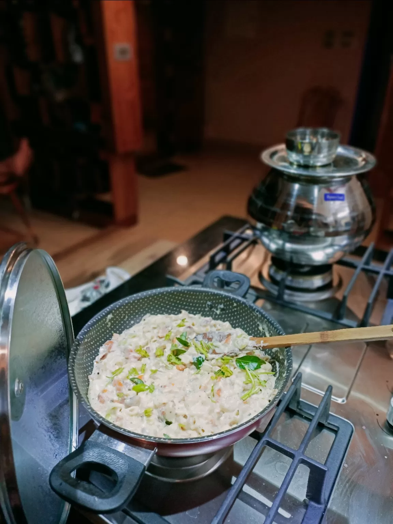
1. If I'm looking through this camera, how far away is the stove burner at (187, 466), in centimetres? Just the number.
74.7
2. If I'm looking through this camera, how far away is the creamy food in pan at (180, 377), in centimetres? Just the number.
79.6
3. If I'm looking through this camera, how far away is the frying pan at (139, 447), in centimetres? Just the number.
65.9
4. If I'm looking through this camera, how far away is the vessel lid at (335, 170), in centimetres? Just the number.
96.5
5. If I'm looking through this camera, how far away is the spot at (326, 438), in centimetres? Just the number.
79.2
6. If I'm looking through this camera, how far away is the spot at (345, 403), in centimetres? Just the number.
84.6
